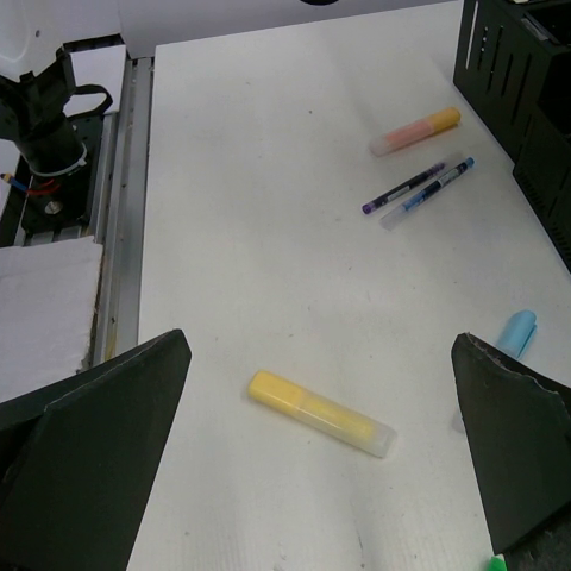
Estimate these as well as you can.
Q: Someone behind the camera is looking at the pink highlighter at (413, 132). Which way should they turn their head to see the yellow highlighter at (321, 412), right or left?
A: Left
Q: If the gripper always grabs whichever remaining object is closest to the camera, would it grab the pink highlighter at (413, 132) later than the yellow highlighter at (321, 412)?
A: Yes
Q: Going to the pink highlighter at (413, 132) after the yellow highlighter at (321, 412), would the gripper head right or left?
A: Right
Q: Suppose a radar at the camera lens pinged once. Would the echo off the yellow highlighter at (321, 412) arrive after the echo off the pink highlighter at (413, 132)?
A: No
